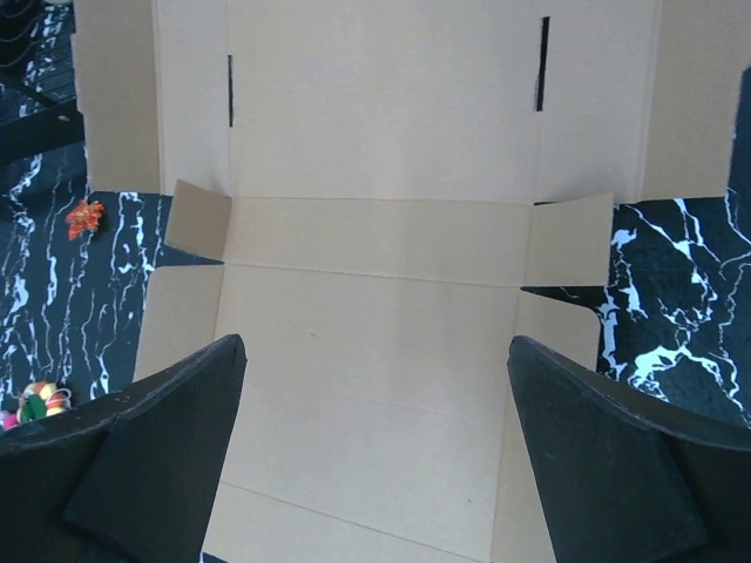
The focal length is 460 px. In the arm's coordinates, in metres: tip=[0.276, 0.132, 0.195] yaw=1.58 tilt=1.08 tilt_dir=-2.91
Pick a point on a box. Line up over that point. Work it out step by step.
Box: pixel (366, 194)
Going straight down, the gripper lands at: (482, 355)
Offset right in the image ≈ -0.083 m
Offset up in the image ≈ 0.127 m
Image right, in the arm's axes = (cos(yaw), sin(yaw)) = (cos(1.58), sin(1.58)) = (-0.009, 1.000)
Image up, in the arm's axes = (-sin(yaw), cos(yaw)) = (-1.000, -0.009)
Move = offset right × image right + offset up × image up = -0.083 × (-0.009, 1.000) + 0.127 × (-1.000, -0.009) = (-0.126, -0.084) m
Target = tip + move = (0.276, 0.132) + (-0.126, -0.084) = (0.150, 0.048) m
Length of the move = √((-0.126)² + (-0.084)²) = 0.151 m
Lined up to begin with (within 0.02 m)? 0.151 ≥ 0.02, so no
